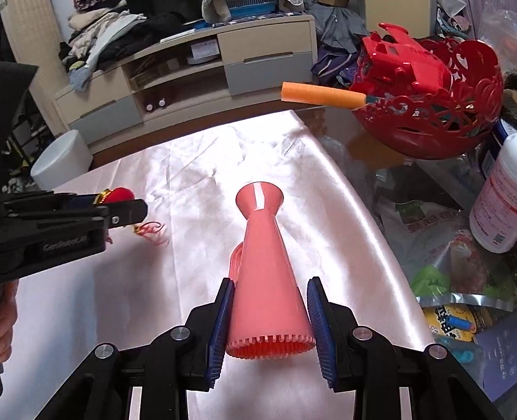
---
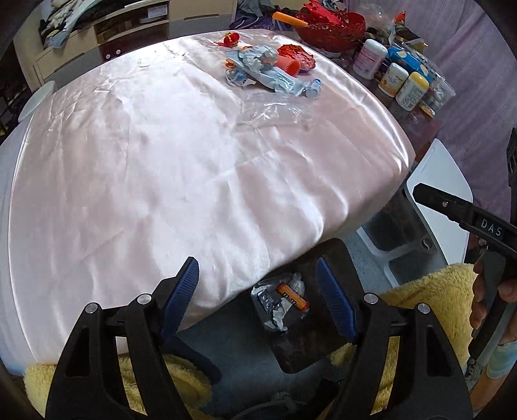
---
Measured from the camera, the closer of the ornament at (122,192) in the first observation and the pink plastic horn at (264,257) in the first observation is the pink plastic horn.
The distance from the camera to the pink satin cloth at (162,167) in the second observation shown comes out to 171 millimeters.
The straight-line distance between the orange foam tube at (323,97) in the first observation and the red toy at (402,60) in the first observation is 115 millimeters.
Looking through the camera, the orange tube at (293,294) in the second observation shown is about 481 millimeters away.
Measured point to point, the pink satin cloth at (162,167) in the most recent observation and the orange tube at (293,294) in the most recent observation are 447 millimeters apart.
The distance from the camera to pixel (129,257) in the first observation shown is 229 millimeters.
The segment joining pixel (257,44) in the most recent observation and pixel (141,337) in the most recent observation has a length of 496 millimeters.
